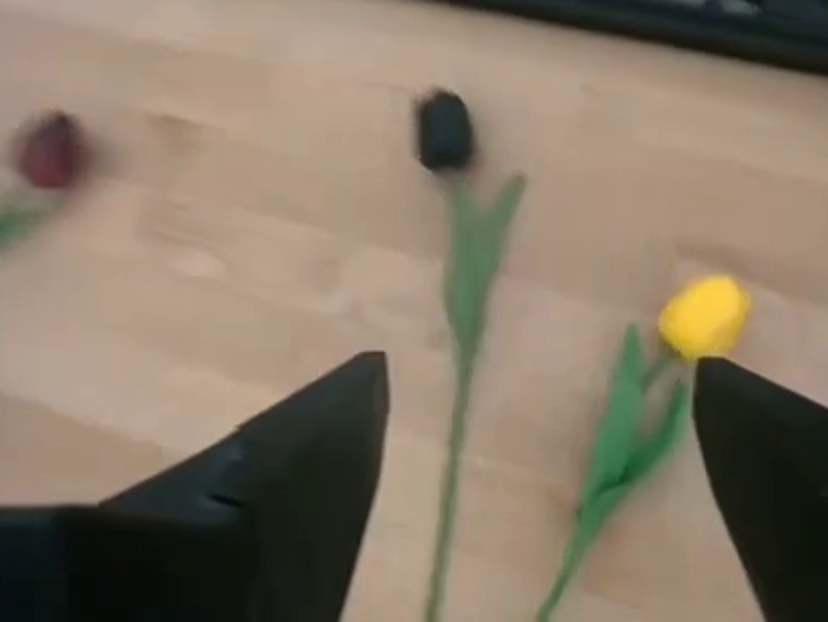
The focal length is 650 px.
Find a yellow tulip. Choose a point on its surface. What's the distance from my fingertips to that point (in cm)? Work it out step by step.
Where the fingertips would meet: at (547, 376), depth ~ 10.9 cm
Yellow tulip: at (703, 319), depth ~ 31.0 cm
Ahead = object depth - fingertip depth = 31.0 - 10.9 = 20.1 cm
Right of the fingertips ~ 9.4 cm
Down from the fingertips ~ 0.7 cm
Straight-line distance = sqrt(ahead**2 + right**2 + down**2) = sqrt(20.1**2 + 9.4**2 + 0.7**2) = 22.2 cm
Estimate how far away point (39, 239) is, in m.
0.396
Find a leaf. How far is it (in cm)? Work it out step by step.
Pixel: (613, 441)
Edges: (601, 491), (639, 337)
Size in pixels = sqrt((639 - 601)**2 + (491 - 337)**2) = 159 px
True size ~ 8.0 cm
Depth = focal length * true size / size in pixels = 650 * 8.0 / 159 = 32.7 cm
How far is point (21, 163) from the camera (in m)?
0.378
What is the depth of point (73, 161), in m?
0.394
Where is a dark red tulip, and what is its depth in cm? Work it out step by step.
Pixel: (53, 141)
Edges: (52, 113), (52, 189)
Size in pixels = 189 - 113 = 76 px
True size ~ 4.5 cm
Depth = focal length * true size / size in pixels = 650 * 4.5 / 76 = 38.5 cm
